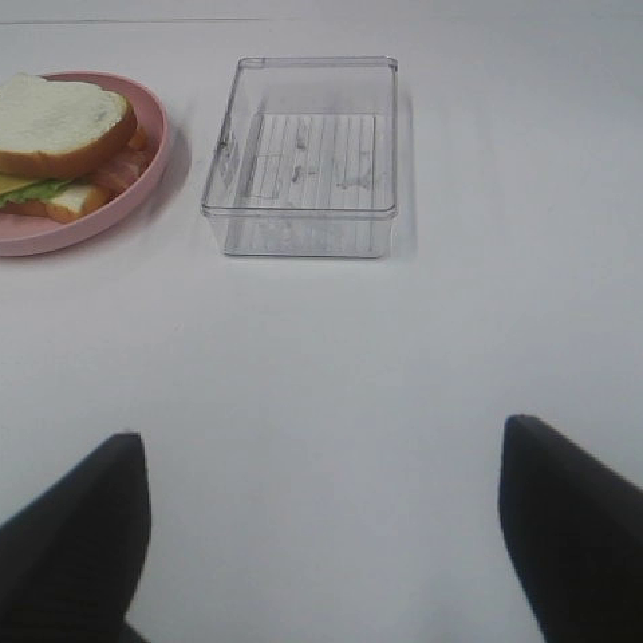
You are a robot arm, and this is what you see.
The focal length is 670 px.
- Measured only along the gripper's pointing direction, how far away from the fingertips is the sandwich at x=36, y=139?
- 39.9 centimetres
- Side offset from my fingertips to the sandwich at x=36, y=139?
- left: 19.1 centimetres
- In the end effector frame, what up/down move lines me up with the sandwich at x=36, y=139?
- up: 0.4 centimetres
